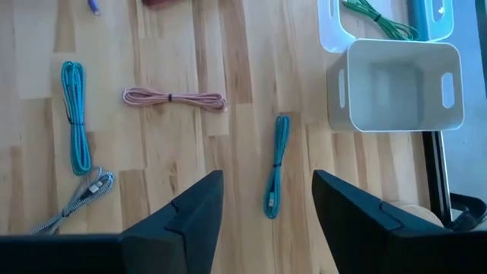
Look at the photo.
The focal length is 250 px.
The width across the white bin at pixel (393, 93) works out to 207 mm.
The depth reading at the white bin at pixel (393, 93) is 455 mm.
